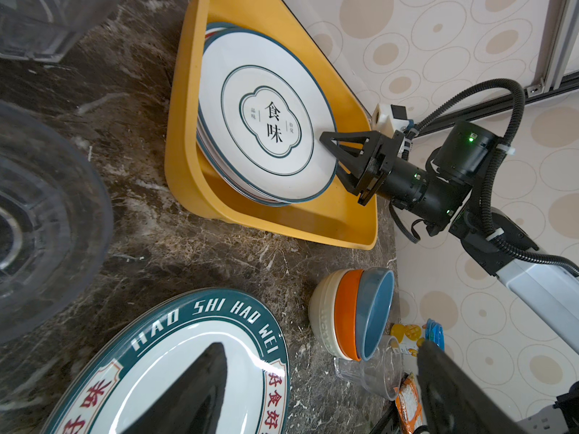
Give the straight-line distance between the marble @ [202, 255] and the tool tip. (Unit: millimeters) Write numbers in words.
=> One hundred eighty-seven millimetres
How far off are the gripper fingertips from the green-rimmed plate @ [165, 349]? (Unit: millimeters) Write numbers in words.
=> One hundred sixty-five millimetres
